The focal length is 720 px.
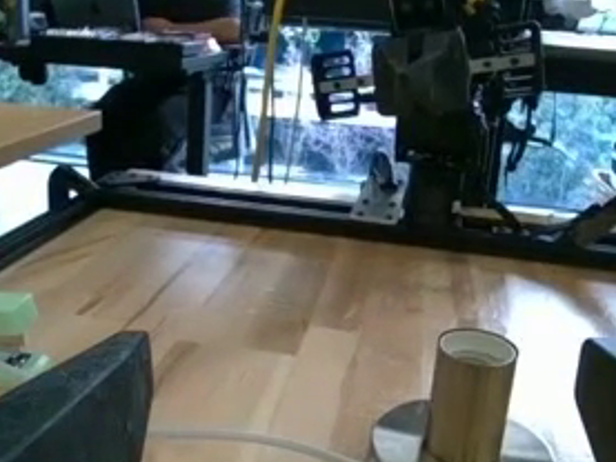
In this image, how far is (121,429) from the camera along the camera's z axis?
9.2 cm

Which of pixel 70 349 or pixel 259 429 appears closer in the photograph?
pixel 259 429

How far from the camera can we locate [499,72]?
626 mm

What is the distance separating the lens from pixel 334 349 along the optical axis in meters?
0.539

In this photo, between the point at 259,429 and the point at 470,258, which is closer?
the point at 259,429

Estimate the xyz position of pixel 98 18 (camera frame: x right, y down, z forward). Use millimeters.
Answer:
(-740, -747, 2516)

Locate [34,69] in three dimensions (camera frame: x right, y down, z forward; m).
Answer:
(-0.948, -0.556, 2.454)

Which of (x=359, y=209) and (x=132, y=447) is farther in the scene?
(x=359, y=209)

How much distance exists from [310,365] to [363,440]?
94 mm

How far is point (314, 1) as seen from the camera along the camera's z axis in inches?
44.18

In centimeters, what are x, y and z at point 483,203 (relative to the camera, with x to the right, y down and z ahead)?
(18.5, -2.9, 77.4)

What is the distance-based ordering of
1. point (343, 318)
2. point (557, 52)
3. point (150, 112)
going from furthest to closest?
point (150, 112)
point (557, 52)
point (343, 318)

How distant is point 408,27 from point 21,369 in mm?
406

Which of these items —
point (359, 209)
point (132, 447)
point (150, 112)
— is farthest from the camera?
point (150, 112)

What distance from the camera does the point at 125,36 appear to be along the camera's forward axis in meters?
2.246

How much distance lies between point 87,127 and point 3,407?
96.0cm

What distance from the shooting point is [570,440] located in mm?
447

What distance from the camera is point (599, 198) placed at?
2.594ft

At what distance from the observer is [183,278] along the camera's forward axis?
25.61 inches

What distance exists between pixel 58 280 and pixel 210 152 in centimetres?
215.4

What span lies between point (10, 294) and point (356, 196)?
500 mm

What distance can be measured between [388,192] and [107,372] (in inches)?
30.36

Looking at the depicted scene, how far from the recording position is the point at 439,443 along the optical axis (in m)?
0.384
